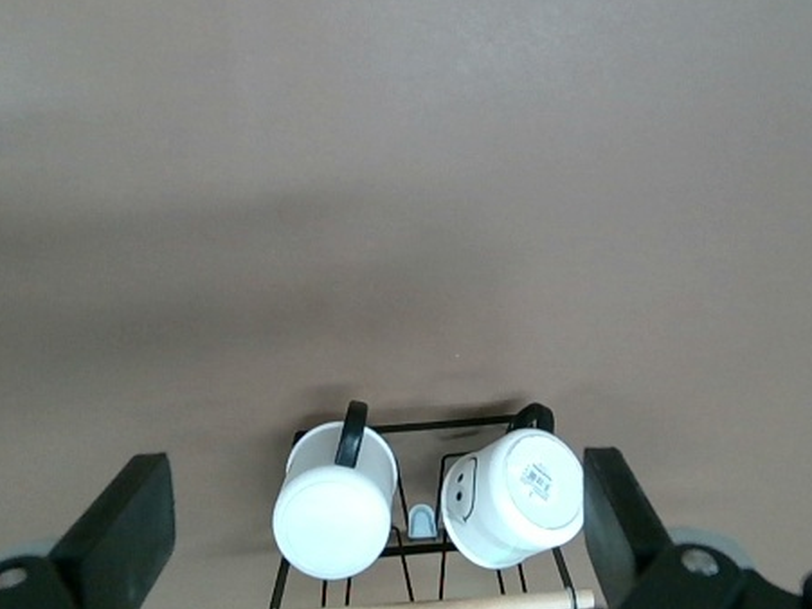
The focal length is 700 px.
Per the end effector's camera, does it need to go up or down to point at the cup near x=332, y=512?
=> down
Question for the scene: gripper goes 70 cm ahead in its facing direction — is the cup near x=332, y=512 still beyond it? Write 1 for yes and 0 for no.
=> 0
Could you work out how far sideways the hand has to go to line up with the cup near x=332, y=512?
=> 5.4 cm left
